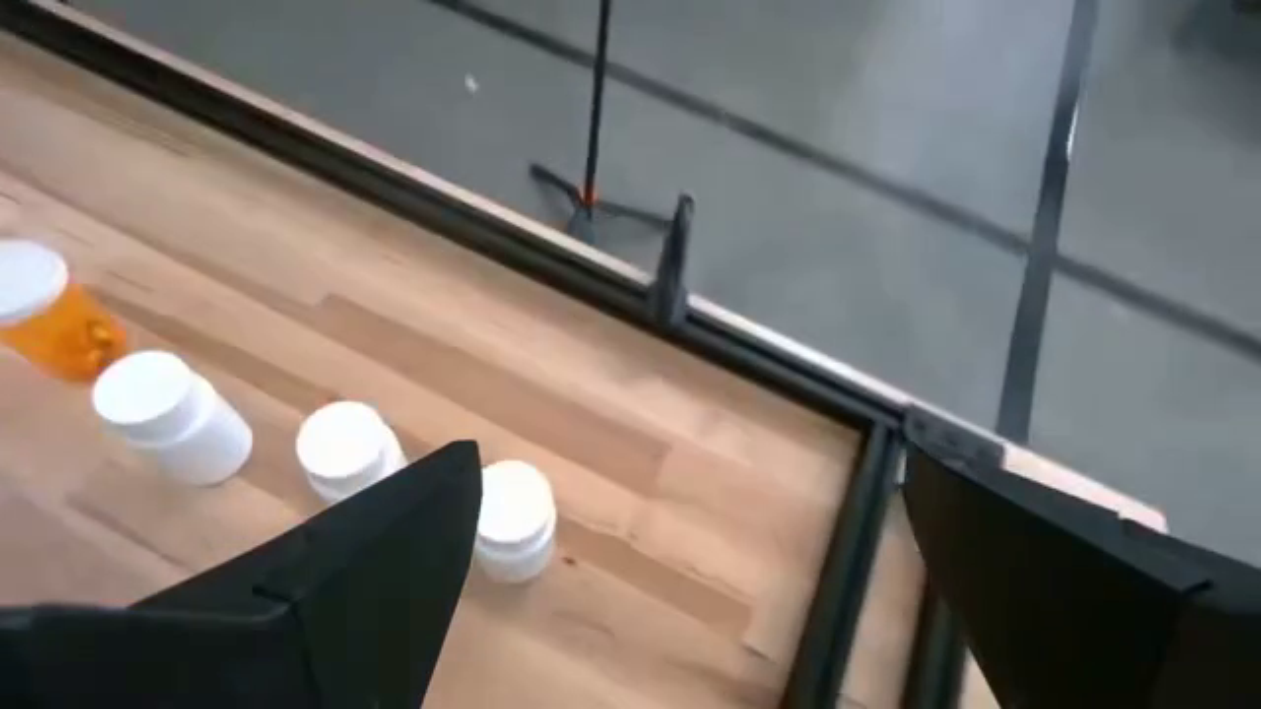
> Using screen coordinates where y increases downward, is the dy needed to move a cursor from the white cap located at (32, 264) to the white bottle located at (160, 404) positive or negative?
positive
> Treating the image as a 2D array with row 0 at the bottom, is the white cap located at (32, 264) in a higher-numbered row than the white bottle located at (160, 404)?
yes
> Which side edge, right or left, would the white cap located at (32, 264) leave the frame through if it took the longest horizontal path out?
right
